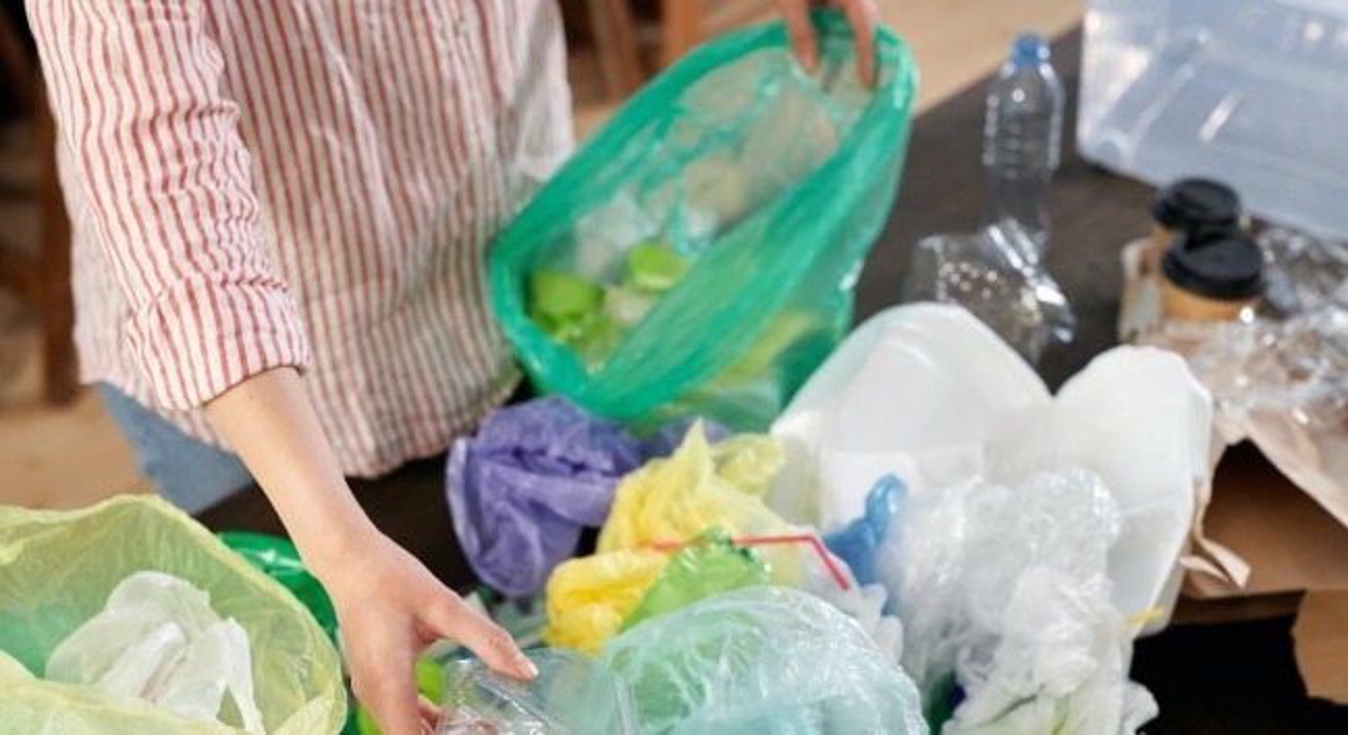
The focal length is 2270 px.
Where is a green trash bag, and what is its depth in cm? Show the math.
Position in the image: (711, 231)
Opposite edges: (541, 389), (902, 44)
Size in the image = sqrt((902 - 541)^2 + (389 - 44)^2) = 499 px
Actual size ≈ 38.2 cm
Depth = focal length * actual size / size in the image = 2270 * 38.2 / 499 = 173.8 cm
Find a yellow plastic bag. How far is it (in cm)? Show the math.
Position in the image: (665, 520)
Opposite edges: (543, 632), (777, 445)
Size in the image = sqrt((777 - 543)^2 + (632 - 445)^2) = 300 px
Actual size ≈ 19.8 cm
Depth = focal length * actual size / size in the image = 2270 * 19.8 / 300 = 149.8 cm
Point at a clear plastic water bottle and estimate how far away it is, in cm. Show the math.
Position in the image: (1022, 138)
Opposite edges: (1029, 34), (1039, 250)
Size in the image = sqrt((1039 - 1029)^2 + (250 - 34)^2) = 216 px
Actual size ≈ 19.0 cm
Depth = focal length * actual size / size in the image = 2270 * 19.0 / 216 = 199.7 cm
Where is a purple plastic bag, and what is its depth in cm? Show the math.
Position in the image: (538, 486)
Opposite edges: (460, 545), (688, 422)
Size in the image = sqrt((688 - 460)^2 + (545 - 422)^2) = 259 px
Actual size ≈ 18.1 cm
Depth = focal length * actual size / size in the image = 2270 * 18.1 / 259 = 158.6 cm
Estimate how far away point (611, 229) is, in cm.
178.4
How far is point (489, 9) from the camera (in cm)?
161.9
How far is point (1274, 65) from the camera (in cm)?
201.6
